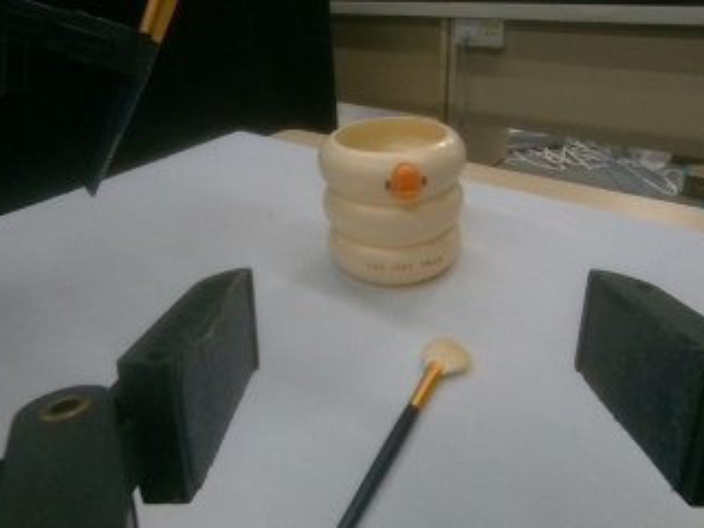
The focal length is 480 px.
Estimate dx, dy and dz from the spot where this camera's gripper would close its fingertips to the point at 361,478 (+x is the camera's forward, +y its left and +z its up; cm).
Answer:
(10.9, 0.9, -9.3)

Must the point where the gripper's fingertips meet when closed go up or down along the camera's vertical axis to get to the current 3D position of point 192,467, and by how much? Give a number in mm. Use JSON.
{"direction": "down", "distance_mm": 22}

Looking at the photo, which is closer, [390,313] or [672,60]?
[390,313]

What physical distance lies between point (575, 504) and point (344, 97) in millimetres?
2000

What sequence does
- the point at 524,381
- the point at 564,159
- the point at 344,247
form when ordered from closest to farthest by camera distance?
1. the point at 524,381
2. the point at 344,247
3. the point at 564,159

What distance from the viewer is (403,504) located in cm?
20.8

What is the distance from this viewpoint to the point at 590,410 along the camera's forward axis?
9.46 inches

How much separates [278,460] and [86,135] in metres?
0.50

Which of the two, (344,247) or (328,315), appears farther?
(344,247)

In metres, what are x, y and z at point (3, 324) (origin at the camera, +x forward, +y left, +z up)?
(0.340, 0.241, -0.042)

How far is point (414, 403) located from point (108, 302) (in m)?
0.24

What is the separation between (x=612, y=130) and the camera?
4.936 ft

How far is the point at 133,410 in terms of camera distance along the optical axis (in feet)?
0.21

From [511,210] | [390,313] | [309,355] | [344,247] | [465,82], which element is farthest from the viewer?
[465,82]

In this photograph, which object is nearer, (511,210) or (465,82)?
(511,210)

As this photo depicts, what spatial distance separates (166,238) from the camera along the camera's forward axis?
0.43 metres

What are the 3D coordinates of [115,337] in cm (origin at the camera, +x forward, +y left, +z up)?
(32.1, 15.5, -4.9)

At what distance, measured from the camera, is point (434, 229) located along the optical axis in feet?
1.05

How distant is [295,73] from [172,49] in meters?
0.23

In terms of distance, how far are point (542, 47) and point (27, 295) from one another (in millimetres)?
1576

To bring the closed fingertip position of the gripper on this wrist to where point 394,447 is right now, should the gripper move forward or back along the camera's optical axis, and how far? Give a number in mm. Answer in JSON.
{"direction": "forward", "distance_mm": 115}

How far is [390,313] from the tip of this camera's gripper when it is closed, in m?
0.21

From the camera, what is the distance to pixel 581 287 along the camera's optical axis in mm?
329

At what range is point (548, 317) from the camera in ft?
1.00

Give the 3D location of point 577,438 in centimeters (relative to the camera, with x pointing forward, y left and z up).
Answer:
(22.7, -11.0, -8.5)

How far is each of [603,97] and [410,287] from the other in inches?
57.18

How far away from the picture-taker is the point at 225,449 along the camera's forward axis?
0.788 ft
